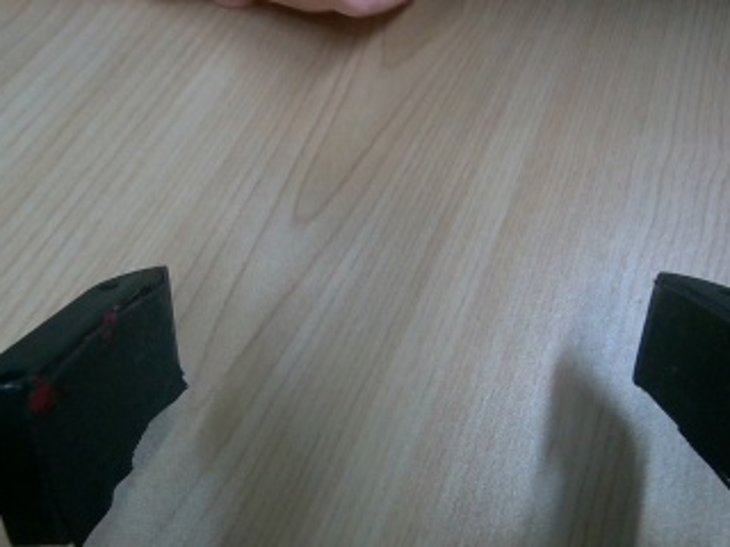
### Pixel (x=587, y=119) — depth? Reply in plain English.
The distance between the lens and pixel (x=587, y=119) is 13.7 cm.

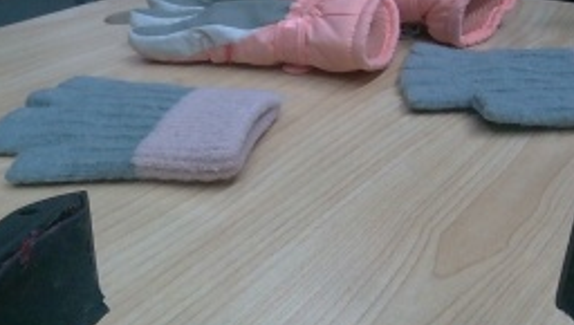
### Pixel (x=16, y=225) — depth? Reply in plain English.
The distance between the lens and pixel (x=16, y=225) is 7.5 cm.

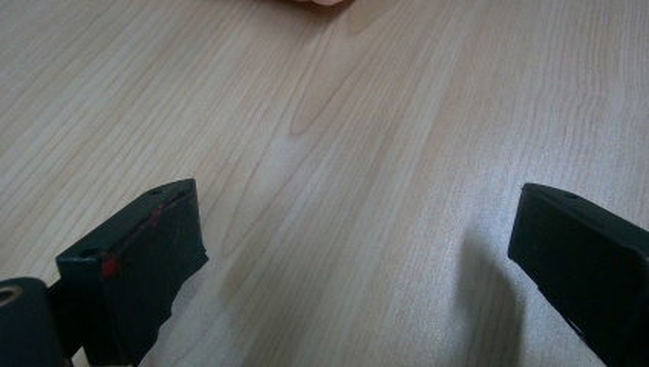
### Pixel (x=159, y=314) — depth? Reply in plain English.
The distance between the lens and pixel (x=159, y=314) is 7.2 cm.

